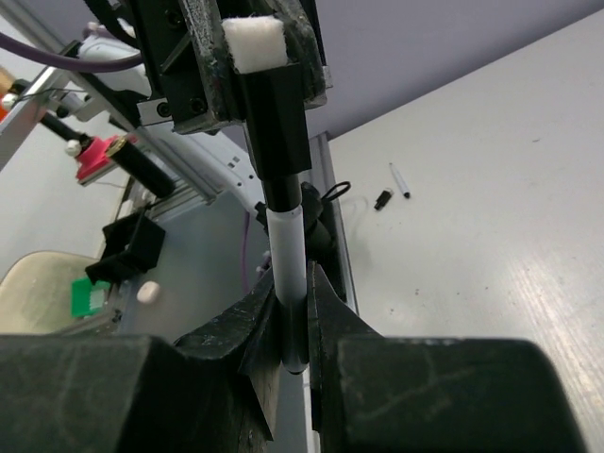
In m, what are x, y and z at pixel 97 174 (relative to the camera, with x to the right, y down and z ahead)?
(-0.746, -0.179, 1.295)

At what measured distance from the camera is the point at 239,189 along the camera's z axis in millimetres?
481

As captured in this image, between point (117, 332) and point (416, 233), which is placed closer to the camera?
point (416, 233)

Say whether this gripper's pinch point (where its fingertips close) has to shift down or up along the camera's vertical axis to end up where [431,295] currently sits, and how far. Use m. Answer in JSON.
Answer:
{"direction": "down", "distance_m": 0.073}

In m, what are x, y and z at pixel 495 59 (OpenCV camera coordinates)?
(0.349, -0.309, 0.686)

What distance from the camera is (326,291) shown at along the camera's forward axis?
11.2 centimetres

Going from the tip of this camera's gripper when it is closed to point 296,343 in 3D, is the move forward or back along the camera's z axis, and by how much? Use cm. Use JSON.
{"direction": "back", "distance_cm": 3.4}

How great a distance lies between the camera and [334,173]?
0.704 metres

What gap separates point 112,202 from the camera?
9.308 ft

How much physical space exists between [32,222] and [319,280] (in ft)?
8.841

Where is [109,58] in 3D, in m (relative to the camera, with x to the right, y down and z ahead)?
(-0.202, -0.169, 0.371)

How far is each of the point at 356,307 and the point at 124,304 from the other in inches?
21.31

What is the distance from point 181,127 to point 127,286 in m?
0.790

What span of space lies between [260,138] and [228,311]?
4.5 cm

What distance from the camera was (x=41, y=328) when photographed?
3.890ft

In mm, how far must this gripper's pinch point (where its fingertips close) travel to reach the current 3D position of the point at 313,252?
410

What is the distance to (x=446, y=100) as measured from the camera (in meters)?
0.665

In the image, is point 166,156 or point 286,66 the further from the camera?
point 166,156

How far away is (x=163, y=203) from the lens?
96.1 cm

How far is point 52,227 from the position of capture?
2329 mm

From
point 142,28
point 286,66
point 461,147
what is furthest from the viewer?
point 461,147

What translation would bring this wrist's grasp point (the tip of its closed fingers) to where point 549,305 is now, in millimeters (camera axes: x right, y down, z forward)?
(269, 70, 252)

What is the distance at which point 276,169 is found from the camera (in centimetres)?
7.9

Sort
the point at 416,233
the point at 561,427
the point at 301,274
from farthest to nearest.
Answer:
the point at 416,233 > the point at 301,274 > the point at 561,427

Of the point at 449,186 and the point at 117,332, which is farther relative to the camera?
the point at 117,332

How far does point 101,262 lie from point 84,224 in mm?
2097

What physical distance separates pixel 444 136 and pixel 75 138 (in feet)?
3.920
